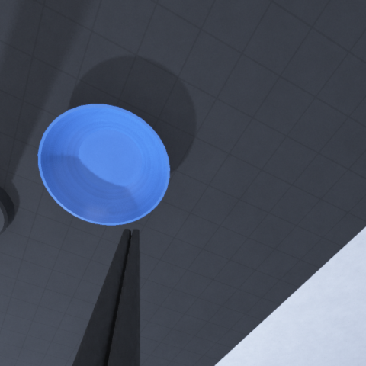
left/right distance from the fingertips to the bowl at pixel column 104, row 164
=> My estimate is 5.7 cm to the left.
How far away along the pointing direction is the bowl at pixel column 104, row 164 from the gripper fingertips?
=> The bowl at pixel column 104, row 164 is 19.7 cm ahead.
